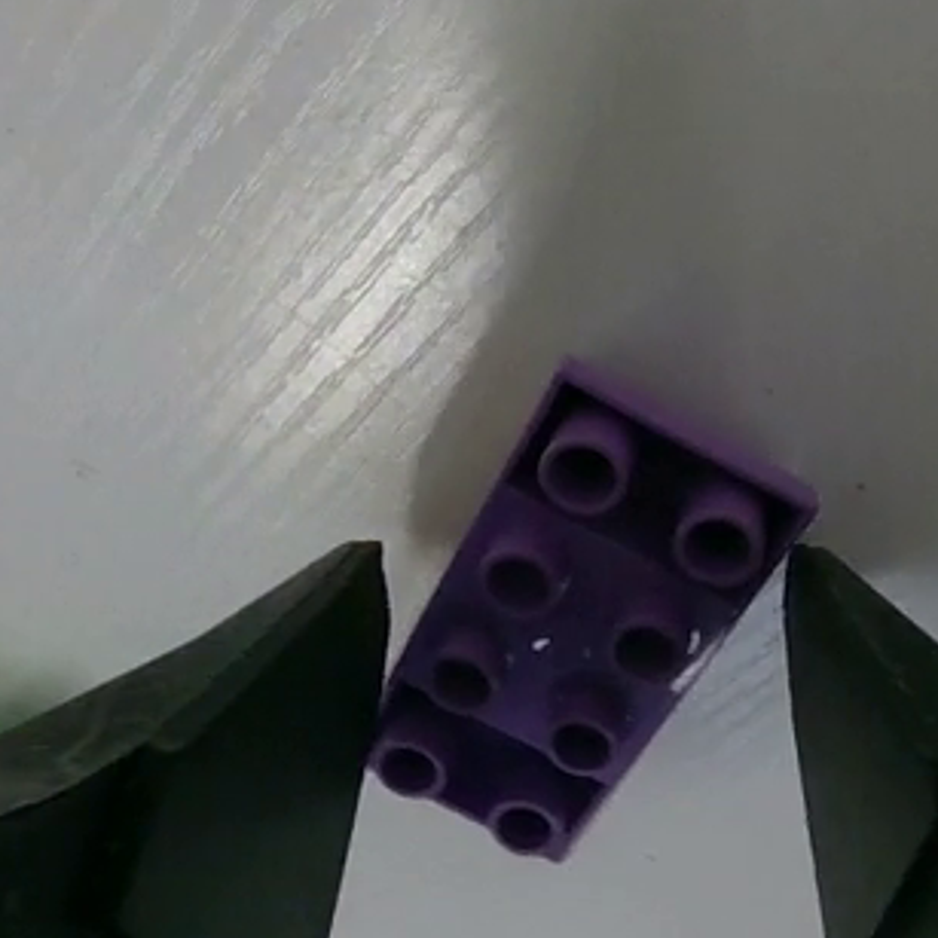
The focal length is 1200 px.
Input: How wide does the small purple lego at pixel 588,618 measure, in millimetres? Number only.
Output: 30
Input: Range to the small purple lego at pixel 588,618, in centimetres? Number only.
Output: 13.6
